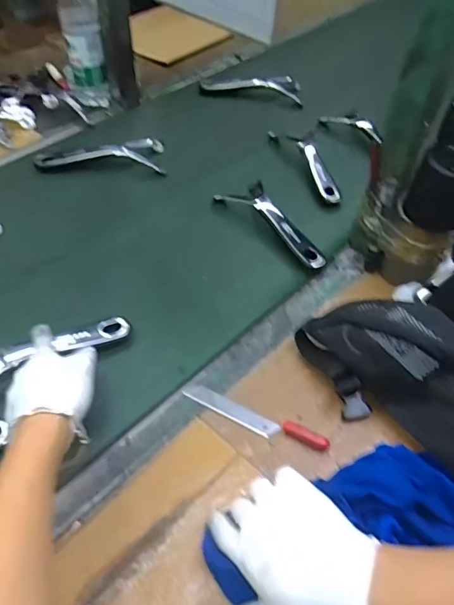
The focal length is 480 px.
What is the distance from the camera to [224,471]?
18.19 inches

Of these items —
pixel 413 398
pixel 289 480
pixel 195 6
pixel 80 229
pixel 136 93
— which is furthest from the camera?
pixel 136 93

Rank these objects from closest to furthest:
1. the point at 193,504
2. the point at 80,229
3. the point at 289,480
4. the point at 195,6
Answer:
the point at 289,480 < the point at 193,504 < the point at 195,6 < the point at 80,229

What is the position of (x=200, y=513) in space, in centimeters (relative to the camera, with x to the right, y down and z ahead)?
(-2.5, 19.4, 43.7)

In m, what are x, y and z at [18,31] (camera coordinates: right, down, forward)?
(-1.017, -1.325, 2.318)

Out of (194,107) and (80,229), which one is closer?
(80,229)

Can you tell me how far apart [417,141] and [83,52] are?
60.7 centimetres

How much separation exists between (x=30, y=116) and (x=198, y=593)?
0.791 meters

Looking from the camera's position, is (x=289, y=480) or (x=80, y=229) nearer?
(x=289, y=480)

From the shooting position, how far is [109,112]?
87.8 cm

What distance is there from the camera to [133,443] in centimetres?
48.0

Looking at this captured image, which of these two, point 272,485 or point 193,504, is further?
point 193,504

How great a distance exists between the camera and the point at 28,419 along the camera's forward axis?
14.79 inches

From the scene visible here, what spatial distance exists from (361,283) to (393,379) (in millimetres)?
170

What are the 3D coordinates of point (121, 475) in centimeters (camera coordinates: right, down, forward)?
(-10.3, 16.8, 46.0)

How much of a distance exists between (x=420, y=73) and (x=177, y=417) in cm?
42.7

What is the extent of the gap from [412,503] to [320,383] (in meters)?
0.150

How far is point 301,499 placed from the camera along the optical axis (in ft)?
1.224

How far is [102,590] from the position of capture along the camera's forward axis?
0.394 m

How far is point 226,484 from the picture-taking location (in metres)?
0.453

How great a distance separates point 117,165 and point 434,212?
0.472 metres

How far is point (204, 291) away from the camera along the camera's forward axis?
646 mm

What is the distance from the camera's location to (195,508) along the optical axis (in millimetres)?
440
